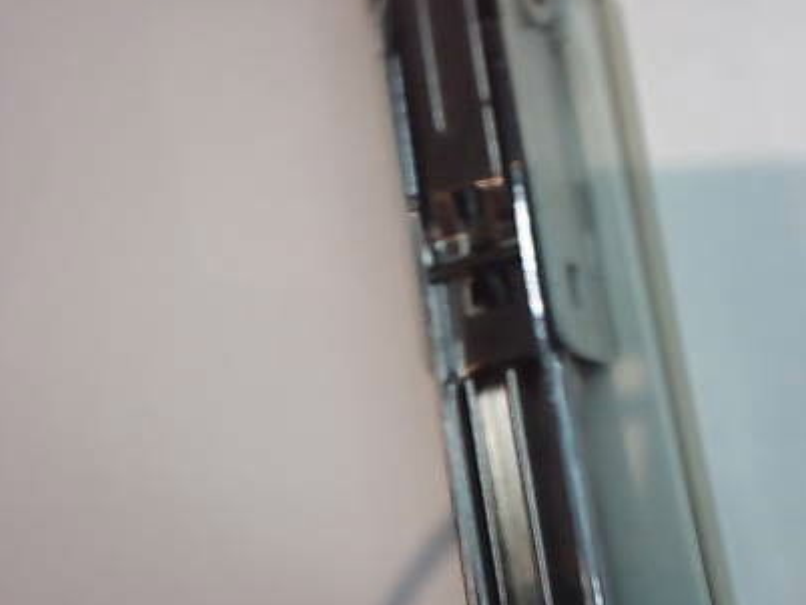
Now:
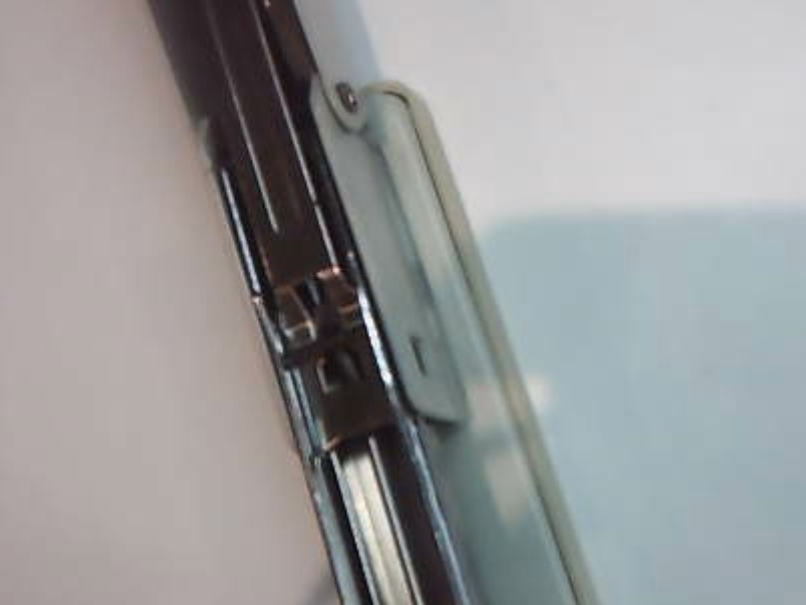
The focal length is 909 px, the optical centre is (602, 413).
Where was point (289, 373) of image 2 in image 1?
[434, 288]
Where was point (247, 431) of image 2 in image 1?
[396, 370]
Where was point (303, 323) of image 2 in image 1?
[456, 235]
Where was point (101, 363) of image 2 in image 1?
[246, 306]
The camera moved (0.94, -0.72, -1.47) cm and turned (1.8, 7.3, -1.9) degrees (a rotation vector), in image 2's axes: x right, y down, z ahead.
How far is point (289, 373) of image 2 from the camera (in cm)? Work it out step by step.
In image 1: (434, 288)
Lens distortion: small
With the camera's turn undone = (434, 288) rotated by (-1.8, -7.3, 1.9) degrees = (316, 306)
Disparity in y = 306 - 373 = -67 px
Pixels from centre = 306 - 413 = -107 px
Depth = (focal length × move down - pixels from centre × move ahead) / disparity = (909 × (-0.72) - (-107) × (-1.47)) / (-67) = (-654.48 - 157.29) / (-67) = -811.77 / (-67) = 12.1 cm
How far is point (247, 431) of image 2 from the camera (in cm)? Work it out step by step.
In image 1: (396, 370)
Lens distortion: small
With the camera's turn undone = (396, 370) rotated by (-1.8, -7.3, 1.9) degrees = (271, 389)
Disparity in y = 389 - 431 = -42 px
Pixels from centre = 389 - 413 = -24 px
Depth = (focal length × move down - pixels from centre × move ahead) / disparity = (909 × (-0.72) - (-24) × (-1.47)) / (-42) = (-654.48 - 35.28) / (-42) = -689.76 / (-42) = 16.4 cm
